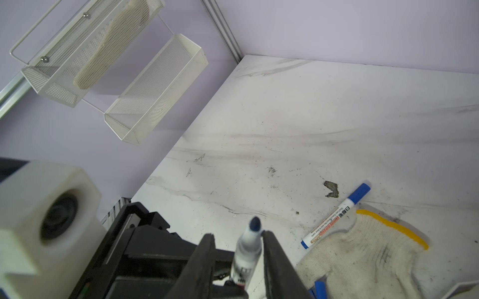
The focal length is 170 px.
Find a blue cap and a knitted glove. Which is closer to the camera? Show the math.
Blue cap: at (363, 189), depth ≈ 26.6 cm
Knitted glove: at (365, 259), depth ≈ 23.1 cm
Depths: 23.1 < 26.6
Closer: knitted glove
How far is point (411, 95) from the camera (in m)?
0.301
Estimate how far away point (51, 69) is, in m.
0.414
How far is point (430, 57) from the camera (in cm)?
29.1
